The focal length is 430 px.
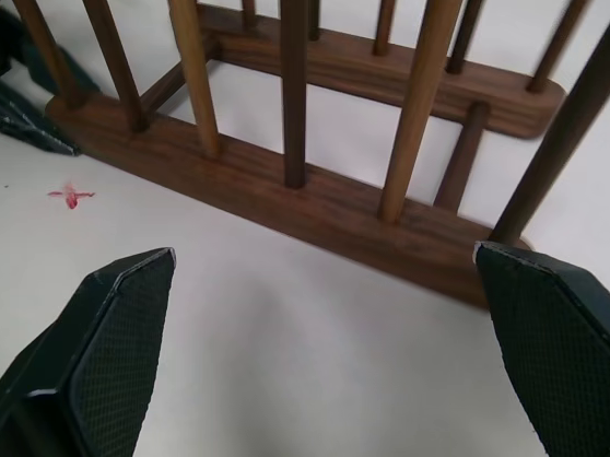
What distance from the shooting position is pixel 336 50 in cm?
22.6

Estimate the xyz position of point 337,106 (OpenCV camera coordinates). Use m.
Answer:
(0.017, -0.064, 0.228)

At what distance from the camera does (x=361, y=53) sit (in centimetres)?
22.5

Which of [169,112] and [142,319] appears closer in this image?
[142,319]

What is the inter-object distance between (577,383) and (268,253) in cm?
11.6

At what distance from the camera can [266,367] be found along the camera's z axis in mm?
140

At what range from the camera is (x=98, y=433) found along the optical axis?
0.202ft

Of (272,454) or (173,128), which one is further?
(173,128)

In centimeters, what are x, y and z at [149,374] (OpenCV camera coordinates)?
(-3.0, 2.8, 8.2)

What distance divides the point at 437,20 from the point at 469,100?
11.8 centimetres

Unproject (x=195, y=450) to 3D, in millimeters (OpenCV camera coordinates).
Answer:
(-32, 66, 124)

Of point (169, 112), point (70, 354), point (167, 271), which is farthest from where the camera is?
point (169, 112)

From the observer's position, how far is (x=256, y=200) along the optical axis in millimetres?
169

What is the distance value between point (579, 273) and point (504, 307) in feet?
0.059

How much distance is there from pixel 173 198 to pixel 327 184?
0.222 feet

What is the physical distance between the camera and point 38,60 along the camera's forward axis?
212 mm

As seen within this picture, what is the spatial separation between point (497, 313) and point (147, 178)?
0.153 metres

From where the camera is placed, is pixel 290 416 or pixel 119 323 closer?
pixel 119 323

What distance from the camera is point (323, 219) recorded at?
160 millimetres

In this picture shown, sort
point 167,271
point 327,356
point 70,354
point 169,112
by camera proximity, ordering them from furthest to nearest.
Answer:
point 169,112 > point 327,356 > point 167,271 > point 70,354

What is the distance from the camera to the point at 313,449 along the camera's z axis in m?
0.126

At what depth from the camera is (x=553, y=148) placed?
11.3 centimetres
